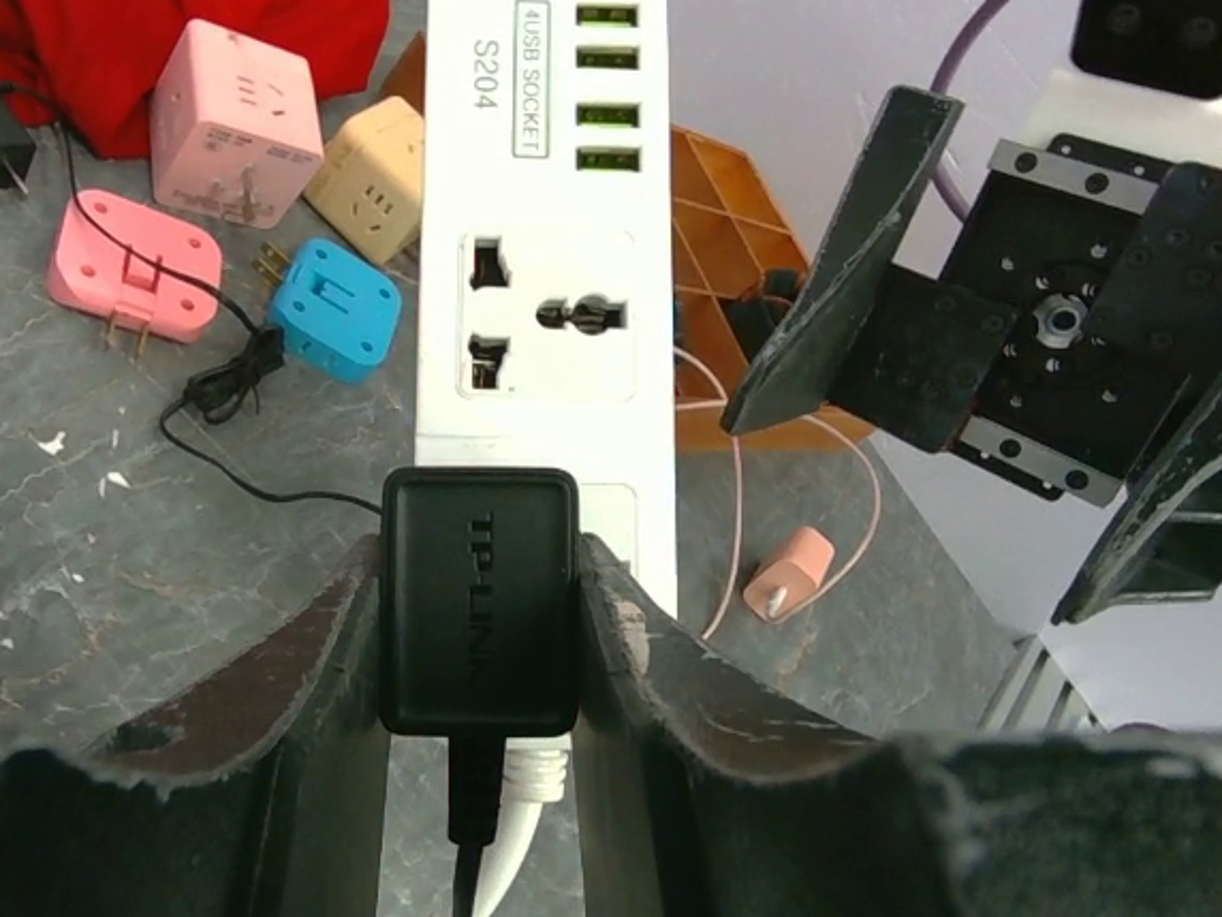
Put a dot at the midpoint of the pink adapter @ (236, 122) and the power strip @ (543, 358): is the power strip to the dot's left or right?
(A) right (B) left
(A)
From the camera, which is not to the right of the other, the pink adapter or the power strip?
(A) the pink adapter (B) the power strip
(A)
